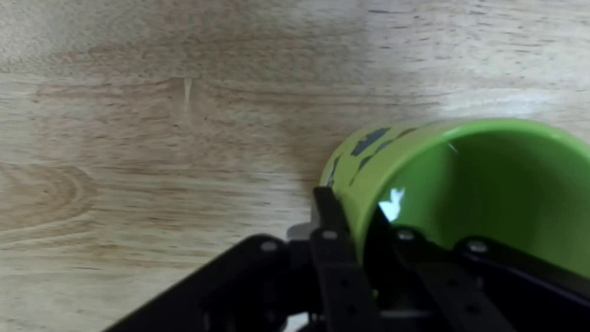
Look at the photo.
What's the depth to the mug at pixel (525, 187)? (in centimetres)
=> 18.4 centimetres
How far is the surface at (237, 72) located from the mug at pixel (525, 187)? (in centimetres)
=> 14.9 centimetres
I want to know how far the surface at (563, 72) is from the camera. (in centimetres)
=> 24.9 centimetres
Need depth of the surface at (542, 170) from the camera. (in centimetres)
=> 16.7 centimetres
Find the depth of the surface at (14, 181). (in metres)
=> 0.239 metres
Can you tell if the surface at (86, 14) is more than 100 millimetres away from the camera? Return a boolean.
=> true
